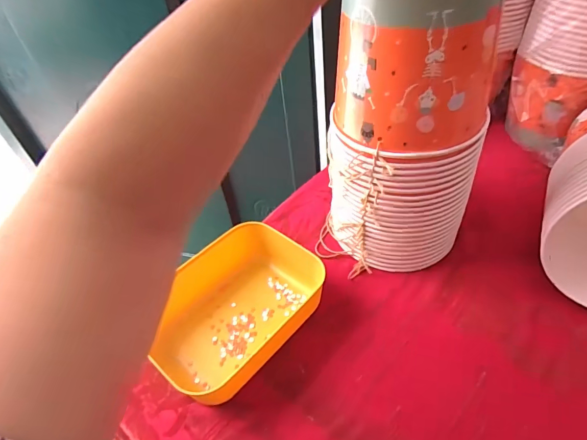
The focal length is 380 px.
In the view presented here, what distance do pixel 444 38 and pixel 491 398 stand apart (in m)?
0.33

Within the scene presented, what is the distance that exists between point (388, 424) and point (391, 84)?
0.31 metres

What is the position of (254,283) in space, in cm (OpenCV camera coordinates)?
(-4.9, 8.0, 47.7)

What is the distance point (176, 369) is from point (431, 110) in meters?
0.36

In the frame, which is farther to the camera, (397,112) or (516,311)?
(516,311)

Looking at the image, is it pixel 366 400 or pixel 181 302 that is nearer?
pixel 366 400

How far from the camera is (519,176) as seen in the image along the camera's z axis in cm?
54.7

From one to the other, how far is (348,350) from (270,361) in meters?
0.09

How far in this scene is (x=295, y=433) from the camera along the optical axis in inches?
13.75

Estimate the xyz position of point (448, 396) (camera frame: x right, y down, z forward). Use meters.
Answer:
(0.151, 0.173, 0.358)

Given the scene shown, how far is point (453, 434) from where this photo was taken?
334mm

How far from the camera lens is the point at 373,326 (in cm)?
42.2

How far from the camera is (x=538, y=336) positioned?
0.39 metres

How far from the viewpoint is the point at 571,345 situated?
379 mm

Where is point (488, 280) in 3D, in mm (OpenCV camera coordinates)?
(233, 73, 439)

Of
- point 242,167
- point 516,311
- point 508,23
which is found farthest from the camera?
point 242,167

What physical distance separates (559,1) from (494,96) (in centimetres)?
16.8

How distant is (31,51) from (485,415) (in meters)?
0.91

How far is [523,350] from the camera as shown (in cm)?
38.0

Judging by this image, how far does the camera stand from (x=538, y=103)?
56.5 centimetres

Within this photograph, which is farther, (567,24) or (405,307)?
(567,24)

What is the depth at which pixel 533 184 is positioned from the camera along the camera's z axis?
0.53 m

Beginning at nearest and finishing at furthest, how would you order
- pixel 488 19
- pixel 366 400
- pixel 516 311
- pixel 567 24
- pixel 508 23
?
pixel 488 19
pixel 366 400
pixel 516 311
pixel 567 24
pixel 508 23
